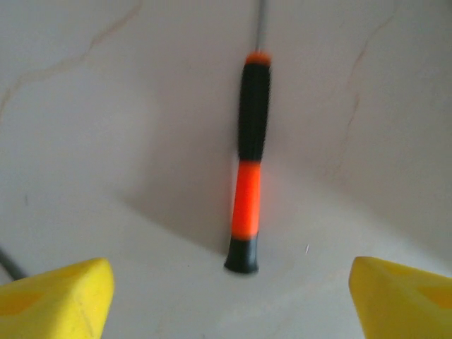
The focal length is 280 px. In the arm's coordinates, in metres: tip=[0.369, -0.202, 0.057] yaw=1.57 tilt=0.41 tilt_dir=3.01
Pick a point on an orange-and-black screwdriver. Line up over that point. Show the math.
Orange-and-black screwdriver: at (248, 162)
Where the gripper would land: (227, 245)
Gap right in the image ≈ 0.010 m
Gap up in the image ≈ 0.036 m
Image right, in the arm's axes = (cos(yaw), sin(yaw)) = (cos(1.57), sin(1.57)) = (0.001, 1.000)
Image up, in the arm's axes = (-sin(yaw), cos(yaw)) = (-1.000, 0.001)
Move = gap right * image right + gap up * image up = 0.010 * (0.001, 1.000) + 0.036 * (-1.000, 0.001) = (-0.036, 0.010) m
New position = tip + move = (0.369, -0.202) + (-0.036, 0.010) = (0.333, -0.192) m
Distance to move = sqrt((-0.036)^2 + 0.010^2) = 0.037 m
Lined up before moving (within 0.02 m)? 0.037 >= 0.02, so no
